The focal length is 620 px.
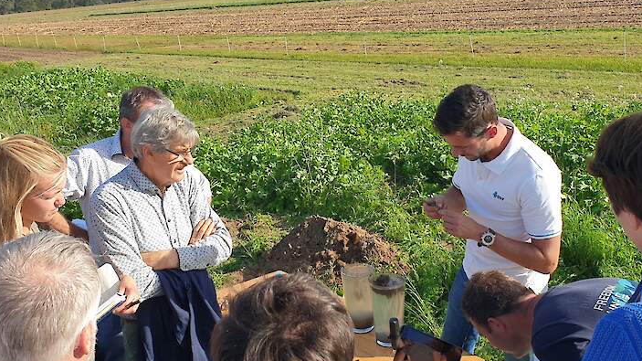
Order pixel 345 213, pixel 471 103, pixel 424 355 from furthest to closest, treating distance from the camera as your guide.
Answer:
pixel 345 213, pixel 471 103, pixel 424 355

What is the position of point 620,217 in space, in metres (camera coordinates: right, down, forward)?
(0.80, 0.10, 1.66)

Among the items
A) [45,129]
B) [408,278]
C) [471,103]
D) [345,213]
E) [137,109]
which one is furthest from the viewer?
[45,129]

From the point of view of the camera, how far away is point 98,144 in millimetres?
4290

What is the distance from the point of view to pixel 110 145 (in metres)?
4.27

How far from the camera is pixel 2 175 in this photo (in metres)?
2.73

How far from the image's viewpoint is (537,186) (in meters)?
3.02

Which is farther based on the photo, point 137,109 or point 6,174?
point 137,109

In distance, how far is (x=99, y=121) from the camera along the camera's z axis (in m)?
12.1

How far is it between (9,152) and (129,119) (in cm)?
132

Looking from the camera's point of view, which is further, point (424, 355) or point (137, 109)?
point (137, 109)

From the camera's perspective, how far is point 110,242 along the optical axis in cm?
281

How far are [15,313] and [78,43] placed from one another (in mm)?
39070

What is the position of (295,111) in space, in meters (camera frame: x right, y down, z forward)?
(-0.56, -1.49, 13.61)

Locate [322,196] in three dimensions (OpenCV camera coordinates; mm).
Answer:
(23, 184, 7394)

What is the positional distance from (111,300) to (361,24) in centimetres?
3475

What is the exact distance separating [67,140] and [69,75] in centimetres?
733

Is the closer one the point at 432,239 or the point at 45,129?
the point at 432,239

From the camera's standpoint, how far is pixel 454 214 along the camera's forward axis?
10.5ft

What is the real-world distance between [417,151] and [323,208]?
177 cm

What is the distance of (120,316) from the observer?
3099mm

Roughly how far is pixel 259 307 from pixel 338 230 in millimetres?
4399

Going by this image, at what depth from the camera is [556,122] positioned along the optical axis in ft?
29.4
